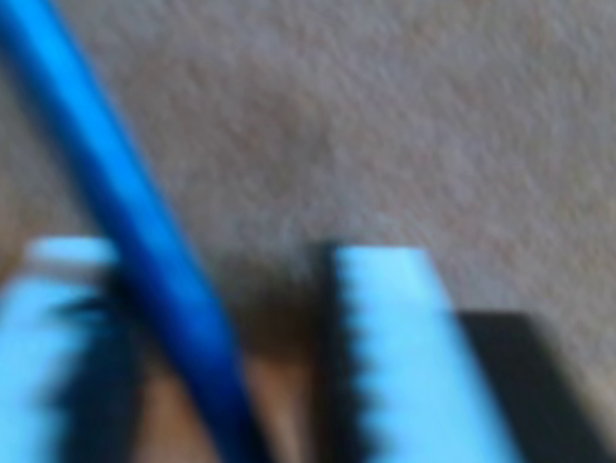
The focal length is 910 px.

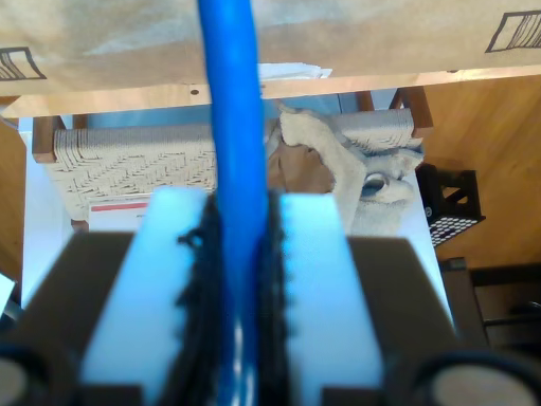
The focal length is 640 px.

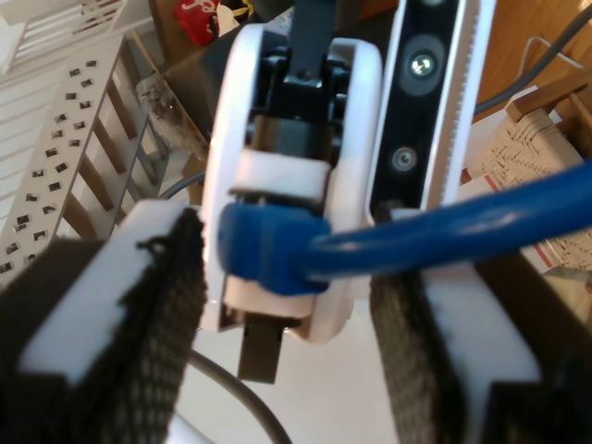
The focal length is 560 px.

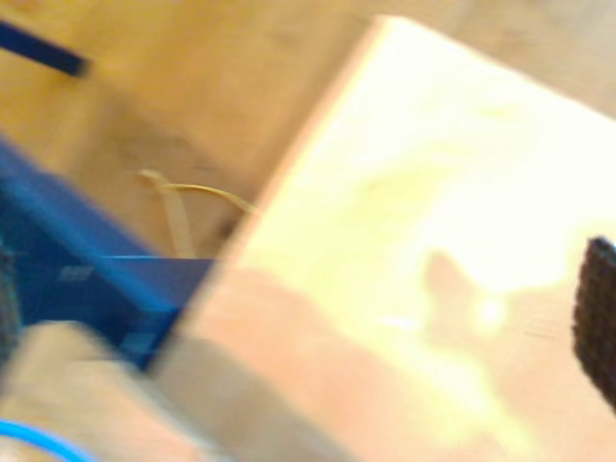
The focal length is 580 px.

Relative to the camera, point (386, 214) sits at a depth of 0.331 m.
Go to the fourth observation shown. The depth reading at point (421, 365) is 0.318 m.
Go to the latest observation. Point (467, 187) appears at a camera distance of 0.317 m.
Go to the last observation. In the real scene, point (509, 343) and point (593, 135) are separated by 0.114 m, point to point.
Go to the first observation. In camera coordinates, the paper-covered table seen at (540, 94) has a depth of 0.085 m.
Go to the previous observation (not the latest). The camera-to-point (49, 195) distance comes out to 3.457 m.
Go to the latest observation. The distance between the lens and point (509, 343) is 0.303 m.
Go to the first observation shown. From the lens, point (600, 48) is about 0.084 m away.
